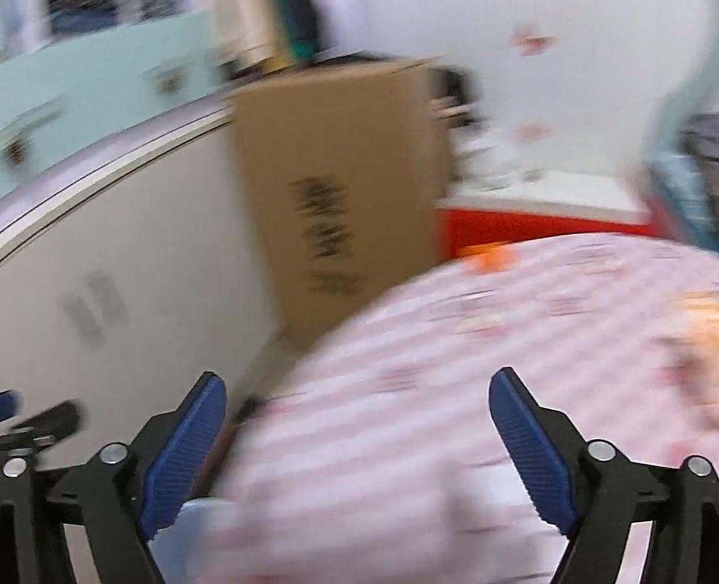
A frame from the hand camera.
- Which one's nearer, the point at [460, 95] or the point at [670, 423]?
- The point at [670, 423]
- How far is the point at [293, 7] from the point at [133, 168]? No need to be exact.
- Approximately 0.66 m
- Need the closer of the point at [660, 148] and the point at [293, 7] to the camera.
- The point at [293, 7]
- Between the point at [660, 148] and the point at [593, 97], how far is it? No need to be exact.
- Approximately 0.32 m
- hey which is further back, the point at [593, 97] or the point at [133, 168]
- The point at [593, 97]
